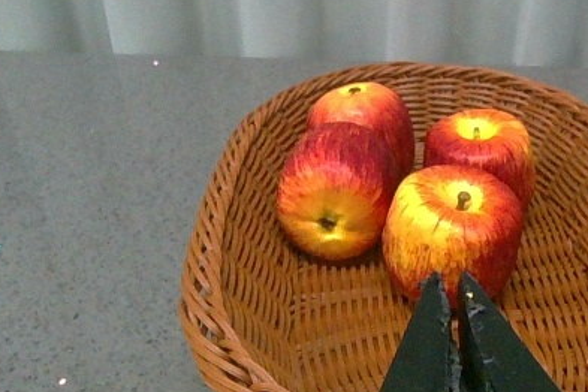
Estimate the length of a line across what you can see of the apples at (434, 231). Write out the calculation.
Physical size ≈ 6.4 cm
Edge pixels: (385, 224), (518, 244)
Size in pixels = √((518 - 385)² + (244 - 224)²) = 134 px
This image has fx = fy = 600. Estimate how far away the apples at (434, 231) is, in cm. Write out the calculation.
Depth = focal length · physical size / size in pixels = 600 · 6.4 / 134 = 28.7 cm
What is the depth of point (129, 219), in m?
0.389
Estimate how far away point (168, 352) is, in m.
0.290
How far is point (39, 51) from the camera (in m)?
0.686
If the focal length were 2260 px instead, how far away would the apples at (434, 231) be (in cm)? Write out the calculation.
Depth = focal length · physical size / size in pixels = 2260 · 6.4 / 134 = 107.9 cm
